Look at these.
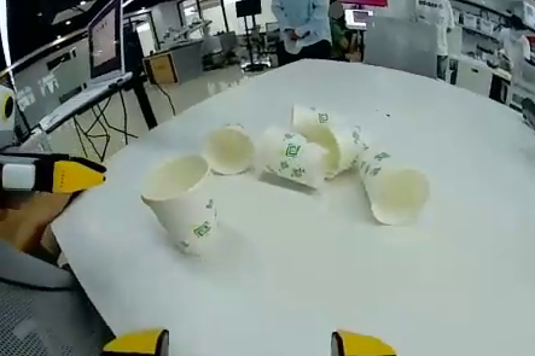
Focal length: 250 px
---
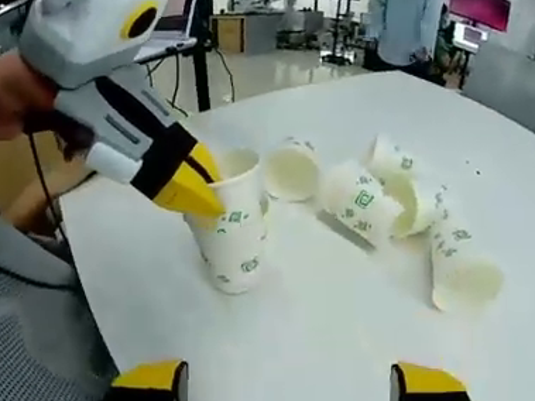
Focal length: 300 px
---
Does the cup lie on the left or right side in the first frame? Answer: Left.
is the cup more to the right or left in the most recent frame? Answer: Right.
